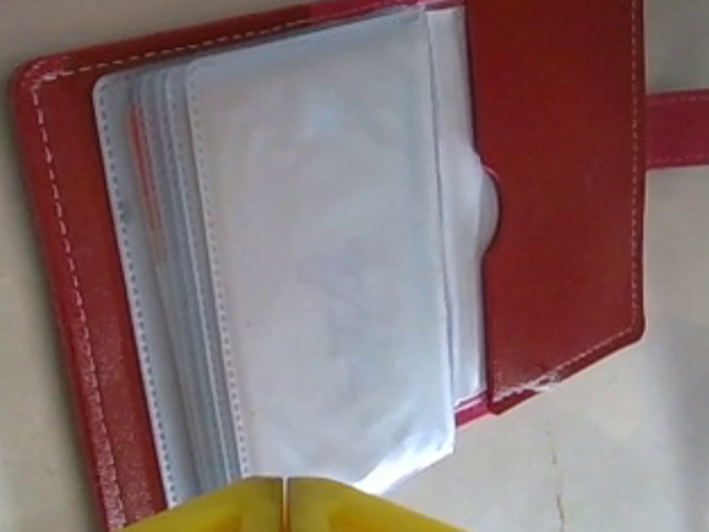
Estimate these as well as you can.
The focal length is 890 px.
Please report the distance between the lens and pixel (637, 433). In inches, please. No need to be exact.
11 in.
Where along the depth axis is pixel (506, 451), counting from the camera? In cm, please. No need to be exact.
24 cm.
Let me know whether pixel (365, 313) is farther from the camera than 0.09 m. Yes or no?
Yes.
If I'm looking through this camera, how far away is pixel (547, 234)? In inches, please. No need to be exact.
8 in.
